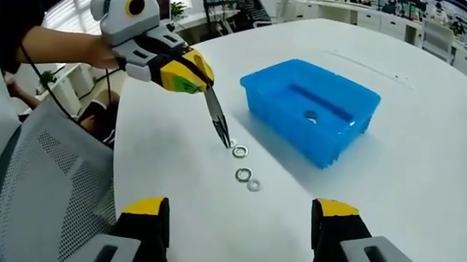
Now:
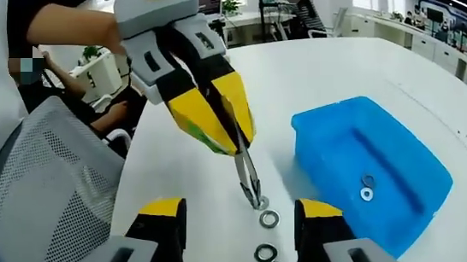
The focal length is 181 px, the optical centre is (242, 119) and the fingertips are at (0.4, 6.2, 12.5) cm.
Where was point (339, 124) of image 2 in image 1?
[280, 81]
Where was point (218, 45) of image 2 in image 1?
[179, 39]
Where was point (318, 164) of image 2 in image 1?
[267, 108]
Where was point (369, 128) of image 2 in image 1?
[304, 81]
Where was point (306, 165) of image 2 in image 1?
[258, 111]
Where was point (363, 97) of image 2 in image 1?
[296, 59]
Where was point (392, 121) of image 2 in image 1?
[319, 70]
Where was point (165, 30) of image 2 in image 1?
[141, 37]
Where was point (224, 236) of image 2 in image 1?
[208, 171]
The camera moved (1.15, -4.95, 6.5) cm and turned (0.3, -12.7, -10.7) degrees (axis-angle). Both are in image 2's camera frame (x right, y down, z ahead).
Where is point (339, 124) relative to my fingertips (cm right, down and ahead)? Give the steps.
Match in image 1: (280, 81)
Lens distortion: large, but it has little effect on this depth
Corrected for the turn = (280, 81) rotated by (-0.3, 12.7, 10.7) degrees = (331, 91)
Shift in y = 91 - 124 = -33 px
Pixels from centre = 91 - 119 = -28 px
Depth = (focal length * move down - pixels from centre * move ahead) / shift = (181 * (-4.95) - (-28) * 6.5) / (-33) = (-895.95 - (-182)) / (-33) = -713.95 / (-33) = 21.6 cm
Right of the camera: about 13.0 cm
Down from the camera: about 0.6 cm
Offset = (right, down, depth) - fingertips = (13.0, 0.6, 21.6) - (0.4, 6.2, 12.5) = (12.6, -5.6, 9.1) cm
Between the fingers? no
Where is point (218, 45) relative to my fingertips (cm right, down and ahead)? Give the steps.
Match in image 1: (179, 39)
Lens distortion: too large to triangulate
Depth by eye: about 13.4 cm
Right of the camera: about -1.9 cm
Down from the camera: about -5.9 cm
Offset = (right, down, depth) - fingertips = (-1.9, -5.9, 13.4) - (0.4, 6.2, 12.5) = (-2.3, -12.1, 0.9) cm
Between the fingers? no
